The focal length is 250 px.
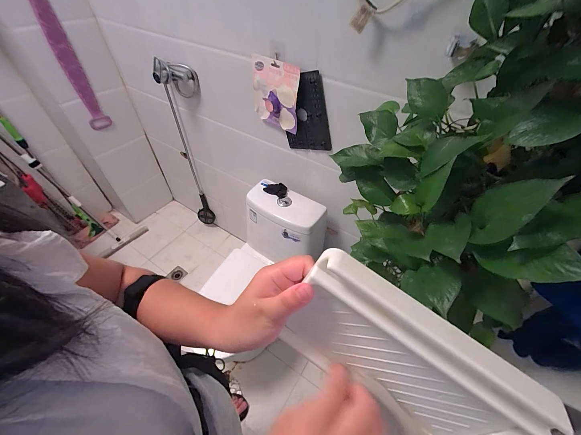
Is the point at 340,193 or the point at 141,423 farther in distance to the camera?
the point at 340,193

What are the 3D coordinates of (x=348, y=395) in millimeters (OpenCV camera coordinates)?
(50, 154, 214)

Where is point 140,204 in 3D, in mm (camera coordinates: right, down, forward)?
(-1197, -101, 1975)

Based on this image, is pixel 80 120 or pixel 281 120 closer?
pixel 281 120

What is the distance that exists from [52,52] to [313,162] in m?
1.344

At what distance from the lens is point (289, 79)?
0.806m

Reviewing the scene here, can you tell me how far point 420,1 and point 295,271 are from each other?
0.655m

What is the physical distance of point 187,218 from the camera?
6.703 ft

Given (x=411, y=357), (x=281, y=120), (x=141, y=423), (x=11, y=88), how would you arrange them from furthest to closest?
(x=11, y=88), (x=281, y=120), (x=411, y=357), (x=141, y=423)

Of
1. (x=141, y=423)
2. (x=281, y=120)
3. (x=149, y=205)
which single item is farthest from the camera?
(x=149, y=205)

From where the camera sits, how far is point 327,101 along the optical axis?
0.804 metres

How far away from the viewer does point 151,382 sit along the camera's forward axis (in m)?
0.205

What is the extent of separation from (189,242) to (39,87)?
1.182 m

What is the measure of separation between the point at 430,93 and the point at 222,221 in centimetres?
167.0

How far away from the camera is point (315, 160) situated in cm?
99.3

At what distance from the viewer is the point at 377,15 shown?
0.585 m

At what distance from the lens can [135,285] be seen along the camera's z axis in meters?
0.328

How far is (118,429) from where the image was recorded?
0.175 metres

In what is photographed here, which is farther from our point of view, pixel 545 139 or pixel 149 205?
pixel 149 205

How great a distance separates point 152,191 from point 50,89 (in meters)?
0.805

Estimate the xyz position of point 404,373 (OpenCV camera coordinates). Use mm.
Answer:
(106, 146, 231)

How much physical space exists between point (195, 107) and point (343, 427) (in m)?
1.329

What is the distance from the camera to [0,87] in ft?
4.503
